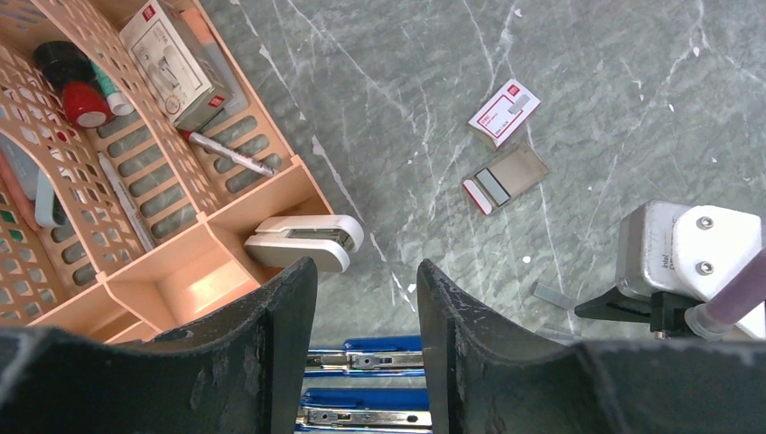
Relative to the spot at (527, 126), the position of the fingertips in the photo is lower.
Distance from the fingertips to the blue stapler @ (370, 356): 7.8 in.
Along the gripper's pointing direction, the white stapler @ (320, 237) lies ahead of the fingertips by 3.9 in.
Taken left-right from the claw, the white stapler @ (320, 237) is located 1.7 in to the left.
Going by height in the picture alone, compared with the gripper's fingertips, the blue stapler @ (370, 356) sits lower.
